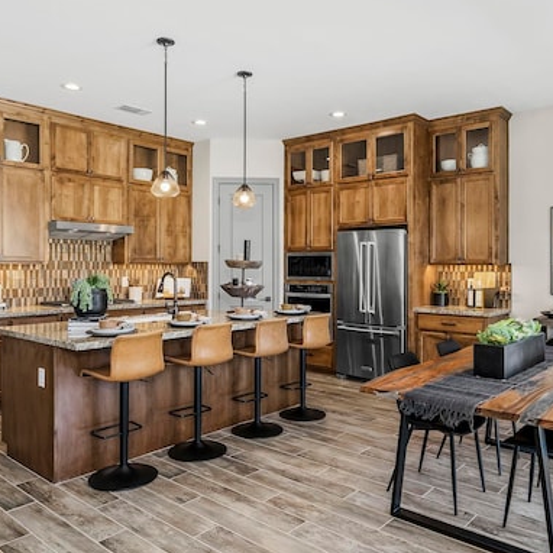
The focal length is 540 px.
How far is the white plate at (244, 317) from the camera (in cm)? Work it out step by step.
Edge pixels: (227, 316), (262, 317)
True size ~ 28.6 cm
Size in the image = sqrt((262 - 227)**2 + (317 - 316)**2) = 35 px
Distance = focal length * true size / size in the image = 540 * 28.6 / 35 = 441.3 cm
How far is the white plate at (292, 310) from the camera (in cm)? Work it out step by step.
Edge pixels: (275, 310), (310, 310)
True size ~ 32.7 cm
Size in the image = 310 - 275 = 35 px
Distance = focal length * true size / size in the image = 540 * 32.7 / 35 = 504.5 cm
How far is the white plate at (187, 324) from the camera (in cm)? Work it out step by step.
Edge pixels: (168, 322), (205, 322)
True size ~ 27.0 cm
Size in the image = 205 - 168 = 37 px
Distance = focal length * true size / size in the image = 540 * 27.0 / 37 = 394.1 cm
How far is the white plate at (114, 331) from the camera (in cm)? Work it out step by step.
Edge pixels: (88, 333), (135, 330)
True size ~ 30.6 cm
Size in the image = sqrt((135 - 88)**2 + (333 - 330)**2) = 47 px
Distance = focal length * true size / size in the image = 540 * 30.6 / 47 = 351.6 cm
